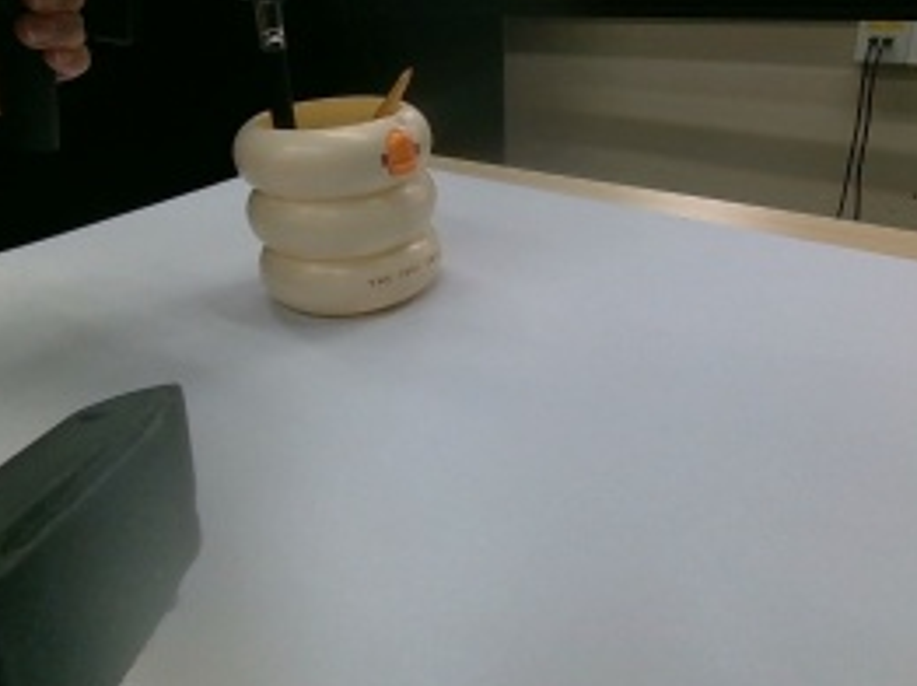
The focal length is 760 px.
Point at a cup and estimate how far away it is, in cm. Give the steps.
Pixel: (341, 201)
Edge pixels: (249, 216), (437, 195)
Size in the image = √((437 − 249)² + (216 − 195)²) = 189 px
Actual size ≈ 9.8 cm
Distance from the camera = focal length × actual size / size in the image = 760 × 9.8 / 189 = 39.4 cm
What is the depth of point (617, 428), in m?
0.306
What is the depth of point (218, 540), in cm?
26.4
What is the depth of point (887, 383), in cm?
32.0
